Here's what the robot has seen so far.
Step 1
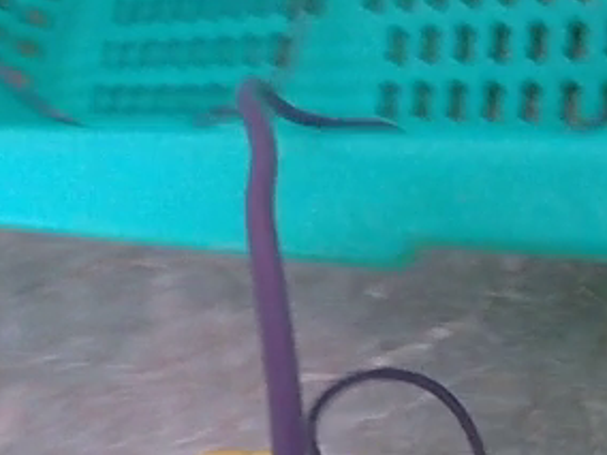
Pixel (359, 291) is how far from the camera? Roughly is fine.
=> 21 centimetres
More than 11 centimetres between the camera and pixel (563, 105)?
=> Yes
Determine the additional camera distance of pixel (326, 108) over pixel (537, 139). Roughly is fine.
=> 13 centimetres
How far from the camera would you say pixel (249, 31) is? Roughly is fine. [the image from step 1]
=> 24 centimetres
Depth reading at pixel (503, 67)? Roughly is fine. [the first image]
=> 20 centimetres
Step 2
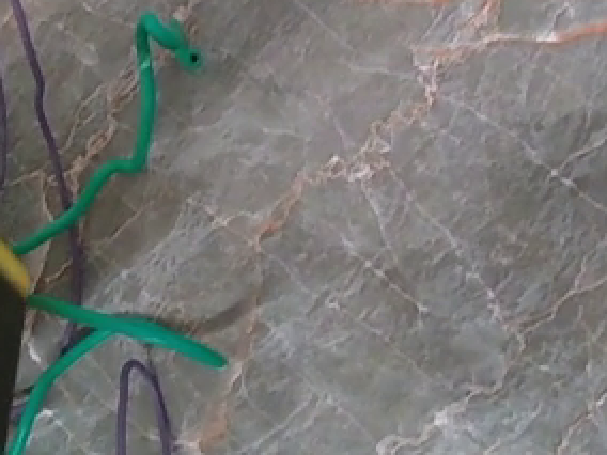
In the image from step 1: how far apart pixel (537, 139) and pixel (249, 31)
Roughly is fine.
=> 16 centimetres
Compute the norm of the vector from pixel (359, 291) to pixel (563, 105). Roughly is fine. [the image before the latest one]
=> 7 centimetres
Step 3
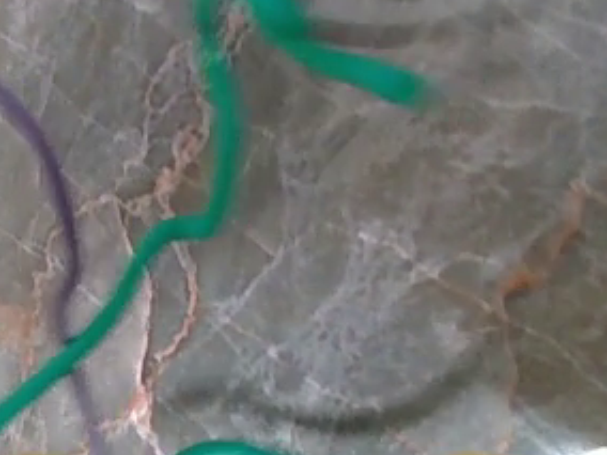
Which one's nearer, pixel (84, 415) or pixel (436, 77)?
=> Pixel (436, 77)
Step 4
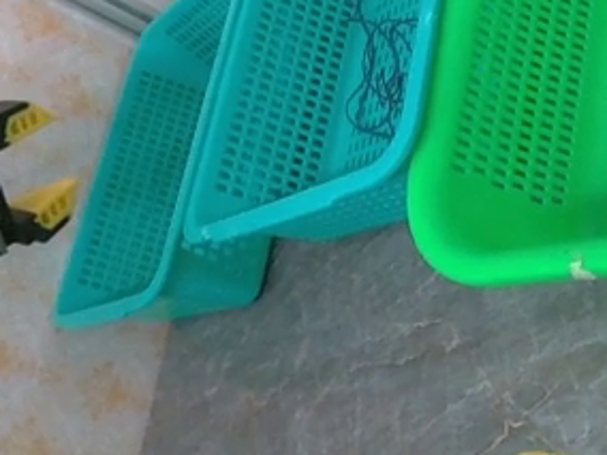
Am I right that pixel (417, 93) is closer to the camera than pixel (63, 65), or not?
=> Yes
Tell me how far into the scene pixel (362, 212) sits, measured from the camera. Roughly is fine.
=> 53 centimetres
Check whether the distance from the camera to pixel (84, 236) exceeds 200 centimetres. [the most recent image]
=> No
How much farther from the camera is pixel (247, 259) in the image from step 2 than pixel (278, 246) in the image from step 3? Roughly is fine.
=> 7 centimetres
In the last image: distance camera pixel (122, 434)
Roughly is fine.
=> 84 centimetres
